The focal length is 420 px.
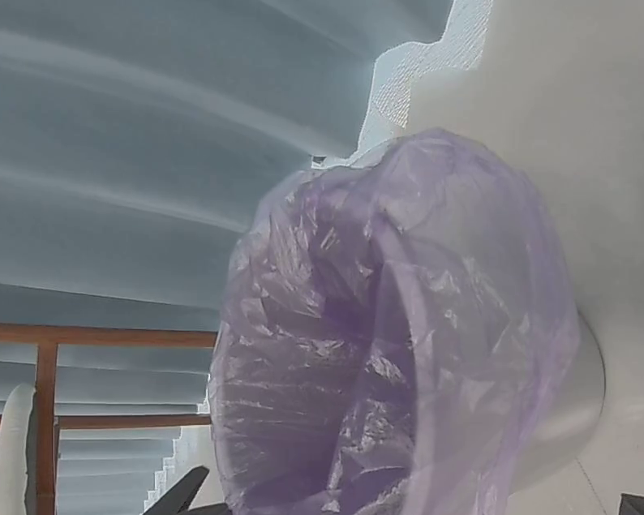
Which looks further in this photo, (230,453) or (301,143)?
(301,143)

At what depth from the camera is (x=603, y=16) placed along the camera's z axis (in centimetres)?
32.2

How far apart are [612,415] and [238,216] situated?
21.63 inches

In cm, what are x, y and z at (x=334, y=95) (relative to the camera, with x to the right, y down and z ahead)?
(1.1, -21.6, 55.3)

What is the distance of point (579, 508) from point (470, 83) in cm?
46.8

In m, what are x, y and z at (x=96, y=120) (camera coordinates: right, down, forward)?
(-0.296, -0.178, 0.526)

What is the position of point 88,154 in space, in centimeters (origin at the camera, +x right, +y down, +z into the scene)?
(-30.2, -13.3, 52.4)

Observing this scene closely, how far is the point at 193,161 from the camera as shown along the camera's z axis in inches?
23.32

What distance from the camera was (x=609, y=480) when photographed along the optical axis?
248mm

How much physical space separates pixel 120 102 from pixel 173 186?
13.3cm

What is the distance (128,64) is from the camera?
0.43 metres

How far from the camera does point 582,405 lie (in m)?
0.26

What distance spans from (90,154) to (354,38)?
1.230 ft

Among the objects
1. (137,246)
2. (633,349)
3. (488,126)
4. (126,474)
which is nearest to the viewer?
(633,349)

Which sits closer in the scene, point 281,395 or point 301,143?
point 281,395

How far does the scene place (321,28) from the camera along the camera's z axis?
535 millimetres

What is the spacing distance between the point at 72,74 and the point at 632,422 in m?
0.71

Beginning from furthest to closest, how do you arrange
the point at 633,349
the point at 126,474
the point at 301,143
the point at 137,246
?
the point at 126,474
the point at 137,246
the point at 301,143
the point at 633,349

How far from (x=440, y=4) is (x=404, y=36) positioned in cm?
6.5

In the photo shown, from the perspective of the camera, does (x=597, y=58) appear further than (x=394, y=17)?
No

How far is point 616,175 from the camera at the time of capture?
294mm

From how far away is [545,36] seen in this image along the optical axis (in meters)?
0.38

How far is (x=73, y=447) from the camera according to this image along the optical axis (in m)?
1.01
